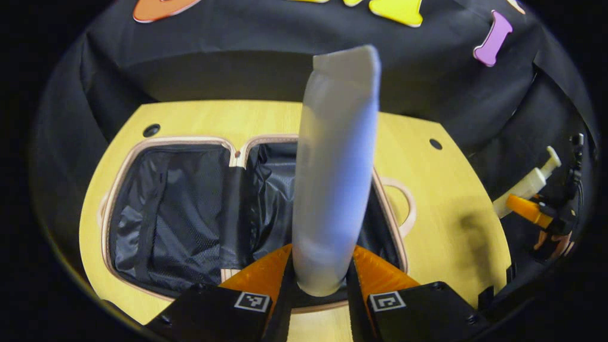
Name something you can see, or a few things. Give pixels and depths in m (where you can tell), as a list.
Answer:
- light wooden table (456, 185): 0.390 m
- suitcase (182, 209): 0.220 m
- white pump bottle (531, 182)
- tall pale tube (334, 168): 0.073 m

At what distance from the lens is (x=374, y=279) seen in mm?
85

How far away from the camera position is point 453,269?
0.24 m

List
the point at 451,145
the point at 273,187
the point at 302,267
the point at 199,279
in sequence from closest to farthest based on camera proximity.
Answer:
the point at 302,267 < the point at 199,279 < the point at 273,187 < the point at 451,145

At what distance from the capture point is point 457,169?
1.412ft

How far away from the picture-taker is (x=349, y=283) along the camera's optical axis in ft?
0.30

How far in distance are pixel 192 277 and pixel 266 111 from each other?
0.43 meters

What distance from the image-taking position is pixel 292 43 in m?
0.32

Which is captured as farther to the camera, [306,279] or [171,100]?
[171,100]

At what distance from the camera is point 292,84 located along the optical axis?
16.92 inches

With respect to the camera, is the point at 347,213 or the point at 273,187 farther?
the point at 273,187

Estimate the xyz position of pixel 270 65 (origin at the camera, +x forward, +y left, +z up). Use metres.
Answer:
(0.371, 0.085, 0.275)

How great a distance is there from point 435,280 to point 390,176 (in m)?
0.27

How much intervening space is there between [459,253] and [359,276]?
0.37 meters

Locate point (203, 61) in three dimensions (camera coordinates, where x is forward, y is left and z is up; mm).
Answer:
(335, 250, 290)

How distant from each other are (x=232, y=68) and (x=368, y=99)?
0.44 meters

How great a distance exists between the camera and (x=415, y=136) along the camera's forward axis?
1.620 ft

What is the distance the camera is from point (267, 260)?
0.12 metres
